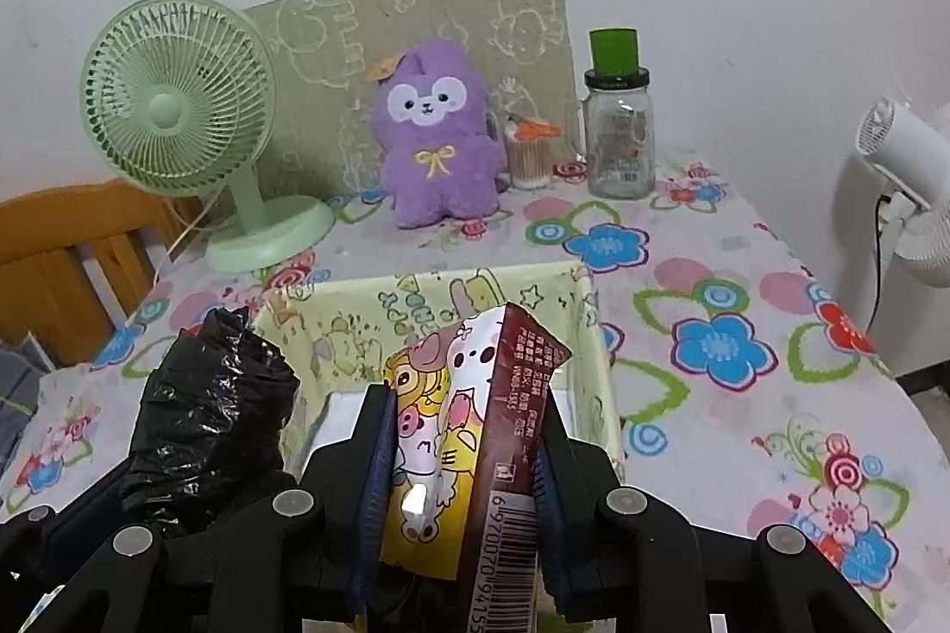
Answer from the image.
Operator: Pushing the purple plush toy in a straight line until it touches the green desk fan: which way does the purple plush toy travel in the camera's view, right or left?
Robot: Left
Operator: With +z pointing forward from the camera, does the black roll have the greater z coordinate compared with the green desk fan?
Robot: No
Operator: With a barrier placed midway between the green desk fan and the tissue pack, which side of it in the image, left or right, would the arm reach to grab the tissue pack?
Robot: Right
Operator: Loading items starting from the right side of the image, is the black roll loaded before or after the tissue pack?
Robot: After
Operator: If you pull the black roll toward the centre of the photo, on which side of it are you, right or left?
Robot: Right
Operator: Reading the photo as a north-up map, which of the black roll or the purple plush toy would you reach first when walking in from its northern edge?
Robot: The purple plush toy
